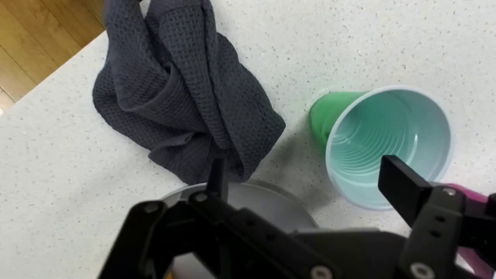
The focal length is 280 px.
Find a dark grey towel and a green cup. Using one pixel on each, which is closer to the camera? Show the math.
Dark grey towel: at (179, 97), depth ≈ 23.0 cm
Green cup: at (388, 120), depth ≈ 25.8 cm
Comparison: 23.0 < 25.8
Closer: dark grey towel
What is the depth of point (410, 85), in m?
0.309
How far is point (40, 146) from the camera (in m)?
0.302
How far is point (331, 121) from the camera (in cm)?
20.9
